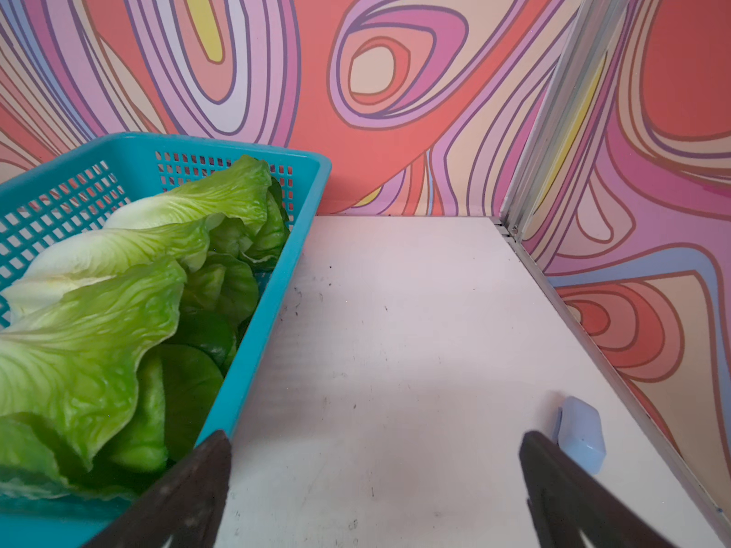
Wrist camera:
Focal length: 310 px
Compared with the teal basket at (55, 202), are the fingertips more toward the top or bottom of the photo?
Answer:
bottom
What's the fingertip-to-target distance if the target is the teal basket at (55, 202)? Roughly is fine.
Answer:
38 cm
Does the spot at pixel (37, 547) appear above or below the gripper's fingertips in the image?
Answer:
below
